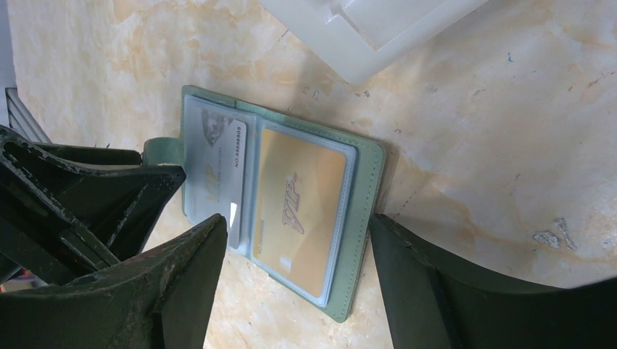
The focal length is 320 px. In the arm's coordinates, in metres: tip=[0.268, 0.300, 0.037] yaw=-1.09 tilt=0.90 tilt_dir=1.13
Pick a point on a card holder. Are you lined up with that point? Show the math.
Card holder: pixel (343, 156)
Spot straight below the gripper: (324, 209)
Offset right in the picture: about 0.011 m
Offset up in the picture: about 0.029 m
Picture right, in the arm's axes = (cos(yaw), sin(yaw)) = (cos(-1.09), sin(-1.09)) = (0.462, -0.887)
Picture up, in the arm's axes = (-sin(yaw), cos(yaw)) = (0.887, 0.462)
Move = offset right * picture right + offset up * picture up = 0.011 * (0.462, -0.887) + 0.029 * (0.887, 0.462) = (0.031, 0.004) m
Goal = tip + move = (0.268, 0.300) + (0.031, 0.004) = (0.299, 0.304) m
Length of the move = sqrt(0.031^2 + 0.004^2) = 0.031 m
Lined up (within 0.02 m)? 0.031 >= 0.02, so no
